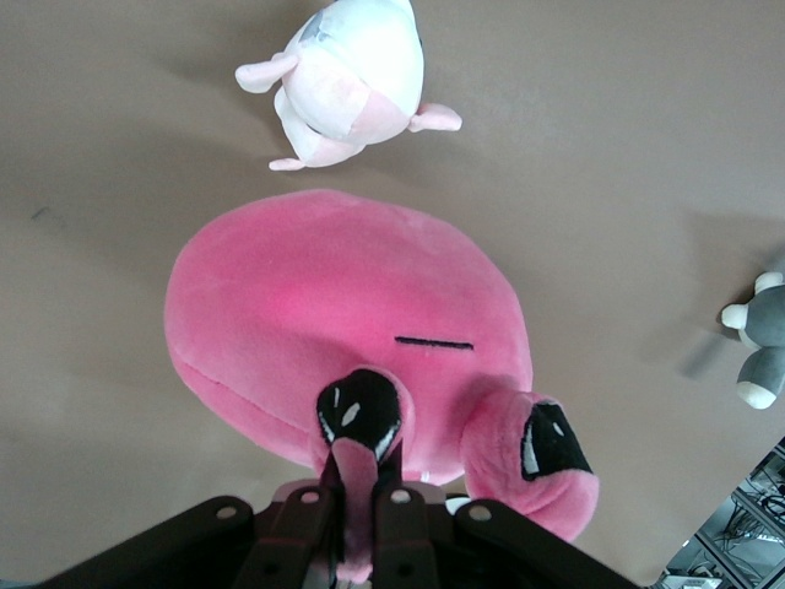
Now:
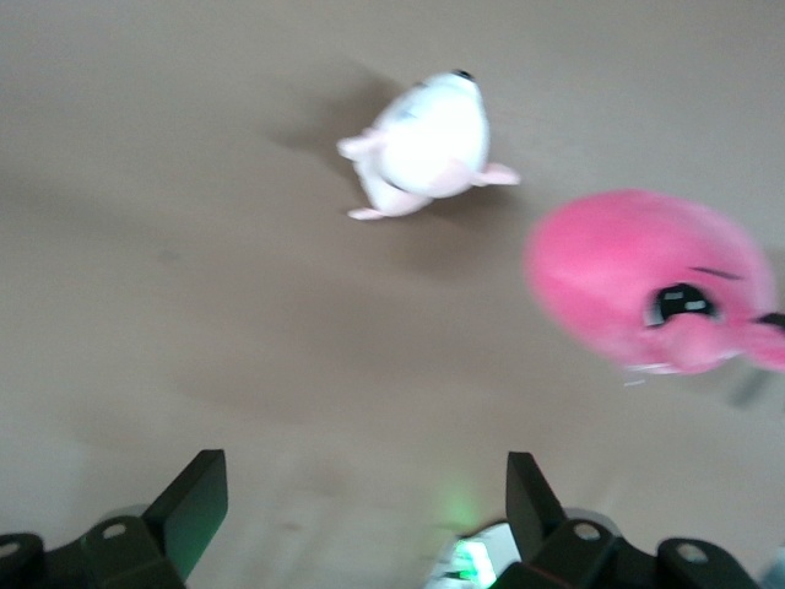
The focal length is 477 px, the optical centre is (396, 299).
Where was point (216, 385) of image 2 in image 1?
[119, 363]
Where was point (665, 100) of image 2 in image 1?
[634, 39]
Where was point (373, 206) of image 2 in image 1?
[296, 156]
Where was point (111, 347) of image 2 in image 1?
out of view
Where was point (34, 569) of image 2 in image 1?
on the gripper
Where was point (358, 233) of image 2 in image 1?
[281, 187]
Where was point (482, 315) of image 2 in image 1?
hidden
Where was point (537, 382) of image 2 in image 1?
hidden
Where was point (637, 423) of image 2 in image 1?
[588, 395]
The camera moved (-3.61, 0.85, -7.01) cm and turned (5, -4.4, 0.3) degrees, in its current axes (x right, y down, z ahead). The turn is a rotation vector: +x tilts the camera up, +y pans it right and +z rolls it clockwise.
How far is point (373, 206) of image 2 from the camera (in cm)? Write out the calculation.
In image 1: (296, 156)
Lens distortion: small
Corrected for the turn = (296, 156) rotated by (-5, 4.4, -0.3) degrees = (335, 202)
Parallax in x = 335 - 373 = -38 px
Pixels from centre = 335 - 396 = -61 px
Depth = (focal length × move right - pixels from centre × move ahead) / parallax = (477 × (-3.61) - (-61) × (-7.01)) / (-38) = (-1721.97 - 427.61) / (-38) = -2149.58 / (-38) = 56.6 cm
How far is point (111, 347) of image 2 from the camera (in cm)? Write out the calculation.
In image 1: out of view, so can't triangulate
Depth ≈ 57.1 cm
